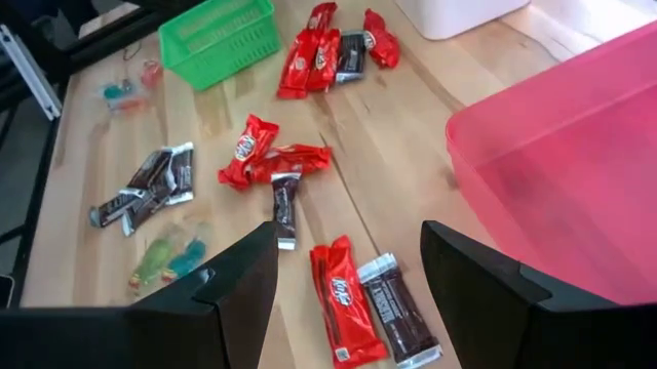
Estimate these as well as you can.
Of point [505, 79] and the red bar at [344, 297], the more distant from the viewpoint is point [505, 79].
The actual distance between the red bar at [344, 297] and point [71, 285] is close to 0.29 m.
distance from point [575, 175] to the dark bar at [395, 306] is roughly 0.17 m
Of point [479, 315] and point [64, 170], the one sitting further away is point [64, 170].
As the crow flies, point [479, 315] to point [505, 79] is 0.30 m.
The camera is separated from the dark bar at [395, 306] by 0.23 m.
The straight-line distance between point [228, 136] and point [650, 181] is 0.38 m.
